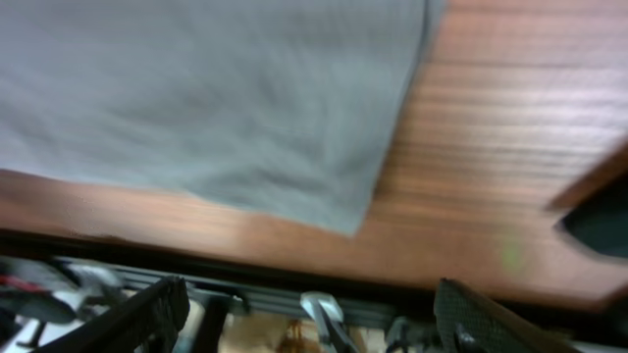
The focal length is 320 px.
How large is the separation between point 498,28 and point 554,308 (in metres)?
0.237

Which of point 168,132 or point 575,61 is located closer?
point 575,61

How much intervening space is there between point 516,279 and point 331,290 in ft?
0.460

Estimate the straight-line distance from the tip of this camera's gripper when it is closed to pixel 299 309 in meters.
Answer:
0.210

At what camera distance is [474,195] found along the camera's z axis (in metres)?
0.167

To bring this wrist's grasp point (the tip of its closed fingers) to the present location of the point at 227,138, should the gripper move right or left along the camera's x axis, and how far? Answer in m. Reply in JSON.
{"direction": "left", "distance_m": 0.043}

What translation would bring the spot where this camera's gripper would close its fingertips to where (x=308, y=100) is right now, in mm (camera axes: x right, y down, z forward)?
(-1, -68, 46)

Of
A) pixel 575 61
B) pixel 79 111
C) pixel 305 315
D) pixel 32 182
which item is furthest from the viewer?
pixel 305 315

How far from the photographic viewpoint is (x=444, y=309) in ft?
0.294

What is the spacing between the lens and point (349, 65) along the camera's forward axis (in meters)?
0.125

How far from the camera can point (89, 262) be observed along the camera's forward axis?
0.282 meters

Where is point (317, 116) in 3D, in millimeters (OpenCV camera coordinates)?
(3, -27, 146)

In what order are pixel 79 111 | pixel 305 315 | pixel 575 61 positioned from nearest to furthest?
pixel 575 61 → pixel 79 111 → pixel 305 315

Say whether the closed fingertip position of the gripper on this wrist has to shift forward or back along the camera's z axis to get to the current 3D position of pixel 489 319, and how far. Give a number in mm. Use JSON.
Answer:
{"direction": "back", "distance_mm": 27}

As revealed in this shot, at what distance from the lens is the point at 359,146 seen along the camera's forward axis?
0.510ft

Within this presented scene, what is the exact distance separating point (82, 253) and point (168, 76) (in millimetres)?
232

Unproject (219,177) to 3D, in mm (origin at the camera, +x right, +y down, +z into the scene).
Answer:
(-55, 1, 192)

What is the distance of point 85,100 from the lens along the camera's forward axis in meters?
0.163

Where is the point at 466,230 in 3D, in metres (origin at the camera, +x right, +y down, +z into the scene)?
(0.093, 0.033, 0.190)

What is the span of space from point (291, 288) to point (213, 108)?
0.174 meters

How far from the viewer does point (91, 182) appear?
219mm

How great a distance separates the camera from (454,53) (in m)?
0.115

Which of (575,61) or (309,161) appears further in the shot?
(309,161)

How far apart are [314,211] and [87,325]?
0.146 m

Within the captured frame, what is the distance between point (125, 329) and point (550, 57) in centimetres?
15.0

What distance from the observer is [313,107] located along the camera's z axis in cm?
14.3

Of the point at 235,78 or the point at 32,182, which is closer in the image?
the point at 235,78
